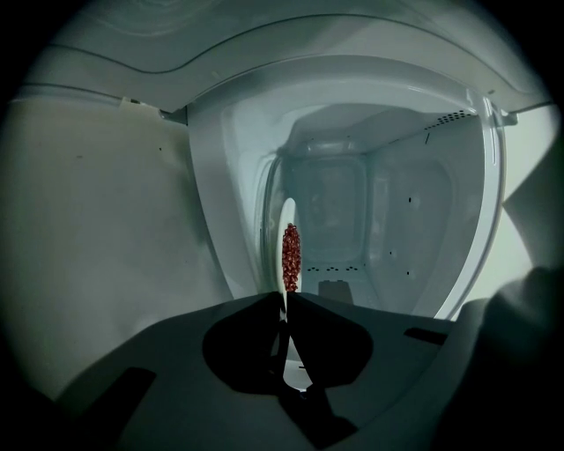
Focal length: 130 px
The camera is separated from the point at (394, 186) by 18.0 cm.
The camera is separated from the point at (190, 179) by 9.3 cm.
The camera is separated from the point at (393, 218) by 20.1 cm.
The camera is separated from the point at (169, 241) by 7.5 cm.
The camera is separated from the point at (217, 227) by 8.5 cm.
